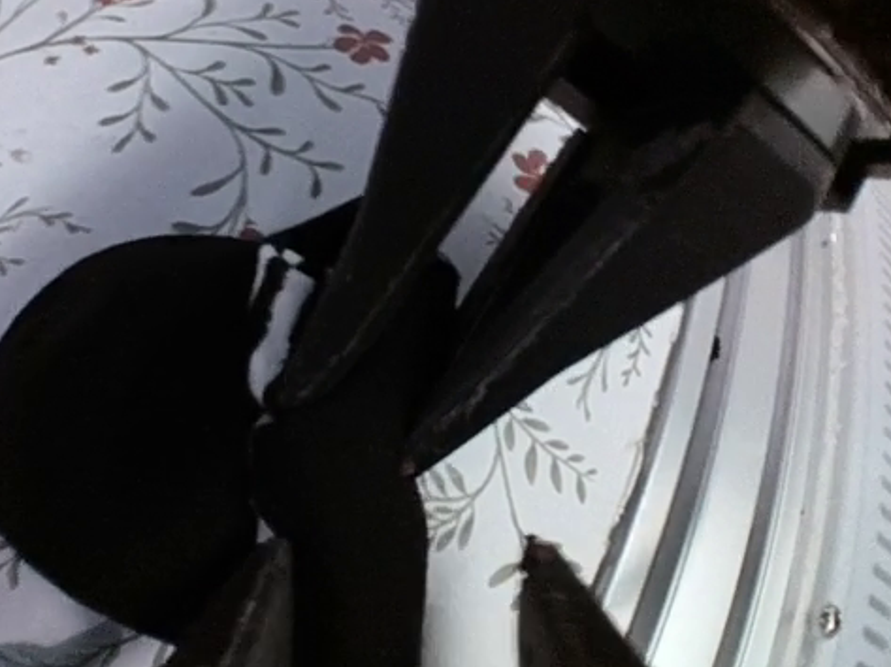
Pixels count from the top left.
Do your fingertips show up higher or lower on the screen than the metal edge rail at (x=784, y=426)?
In the camera image, the fingertips appear lower than the metal edge rail at (x=784, y=426).
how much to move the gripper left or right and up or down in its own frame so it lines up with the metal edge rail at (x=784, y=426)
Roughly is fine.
It's 12 cm to the right and 3 cm down in the gripper's frame.
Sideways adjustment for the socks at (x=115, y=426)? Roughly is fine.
Approximately 5 cm to the left.
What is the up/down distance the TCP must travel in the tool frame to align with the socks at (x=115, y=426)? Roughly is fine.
2 cm up relative to the gripper axis.
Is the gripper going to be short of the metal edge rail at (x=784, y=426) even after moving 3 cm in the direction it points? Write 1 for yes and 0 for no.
1
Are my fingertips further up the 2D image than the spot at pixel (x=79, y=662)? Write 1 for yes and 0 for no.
1.
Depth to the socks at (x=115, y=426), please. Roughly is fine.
10 cm from the camera.
